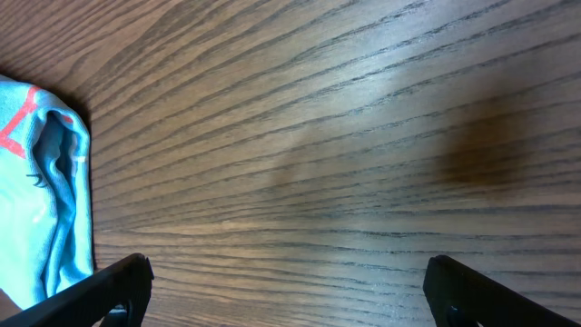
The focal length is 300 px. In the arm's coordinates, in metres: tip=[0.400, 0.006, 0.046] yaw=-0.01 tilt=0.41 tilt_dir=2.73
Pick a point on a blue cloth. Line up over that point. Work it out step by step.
Blue cloth: at (45, 203)
Where the gripper would land: (330, 205)
Offset right in the picture ≈ -0.198 m
Offset up in the picture ≈ -0.024 m
Picture right, in the arm's axes = (cos(yaw), sin(yaw)) = (cos(-0.01), sin(-0.01)) = (1.000, -0.010)
Picture up, in the arm's axes = (-sin(yaw), cos(yaw)) = (0.010, 1.000)
Move = offset right × picture right + offset up × picture up = -0.198 × (1.000, -0.010) + (-0.024) × (0.010, 1.000) = (-0.198, -0.022) m
Goal = tip + move = (0.400, 0.006) + (-0.198, -0.022) = (0.202, -0.016) m
Distance to move = √((-0.198)² + (-0.022)²) = 0.199 m
Already lined up (within 0.02 m)? 0.199 ≥ 0.02, so no
